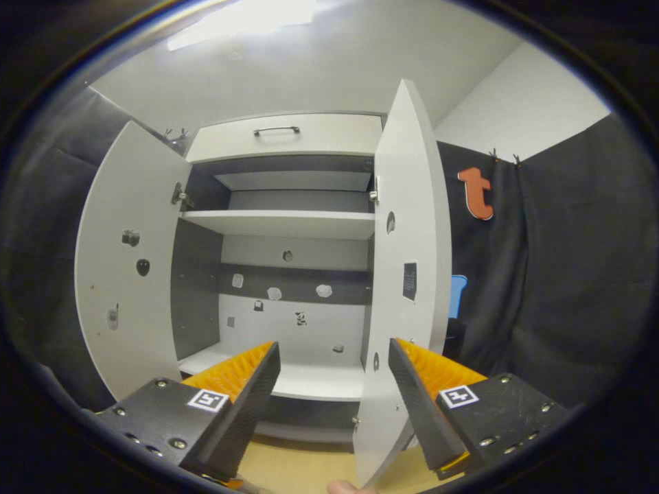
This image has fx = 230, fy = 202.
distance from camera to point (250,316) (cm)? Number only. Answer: 68.4
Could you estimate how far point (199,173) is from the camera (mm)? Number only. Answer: 495
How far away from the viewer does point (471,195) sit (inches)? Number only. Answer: 29.2
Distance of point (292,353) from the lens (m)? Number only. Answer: 0.657
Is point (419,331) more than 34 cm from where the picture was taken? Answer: no
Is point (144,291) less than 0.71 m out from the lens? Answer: yes
